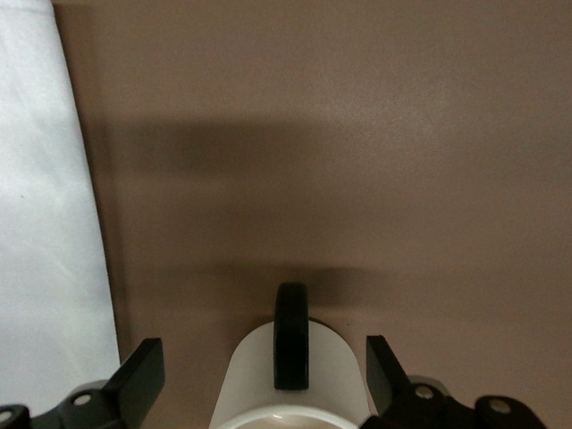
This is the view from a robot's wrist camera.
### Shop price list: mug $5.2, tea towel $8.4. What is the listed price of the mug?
$5.2

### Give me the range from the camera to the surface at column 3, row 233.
21.9 cm

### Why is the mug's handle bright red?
The mug's handle isn't red, it's black.

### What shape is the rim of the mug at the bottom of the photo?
round

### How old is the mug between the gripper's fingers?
The photo can't tell us how old the mug is.

